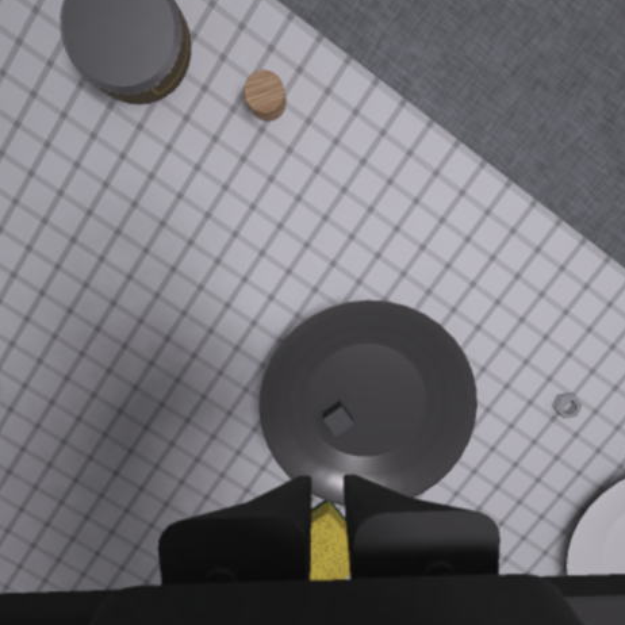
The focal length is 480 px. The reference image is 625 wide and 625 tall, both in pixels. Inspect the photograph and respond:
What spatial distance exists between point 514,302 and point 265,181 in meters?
0.23

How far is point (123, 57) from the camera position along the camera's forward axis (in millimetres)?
351

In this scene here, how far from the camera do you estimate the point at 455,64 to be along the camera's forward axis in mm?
1068

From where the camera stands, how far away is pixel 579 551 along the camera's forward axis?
42.1 centimetres

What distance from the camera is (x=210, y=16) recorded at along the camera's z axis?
379 millimetres

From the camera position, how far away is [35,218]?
1.319 feet

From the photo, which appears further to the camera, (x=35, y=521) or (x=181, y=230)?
(x=35, y=521)

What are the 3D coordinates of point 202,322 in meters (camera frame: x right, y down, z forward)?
(-0.094, 0.009, 0.412)

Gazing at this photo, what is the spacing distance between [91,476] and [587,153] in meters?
1.17

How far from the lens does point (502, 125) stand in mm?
1084

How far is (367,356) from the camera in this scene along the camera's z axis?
0.41m

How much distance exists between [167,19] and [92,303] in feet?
0.73

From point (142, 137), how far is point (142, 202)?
1.96 inches

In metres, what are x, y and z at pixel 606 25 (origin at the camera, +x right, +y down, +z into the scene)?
(0.633, -0.615, 1.052)

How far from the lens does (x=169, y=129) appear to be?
0.39 metres
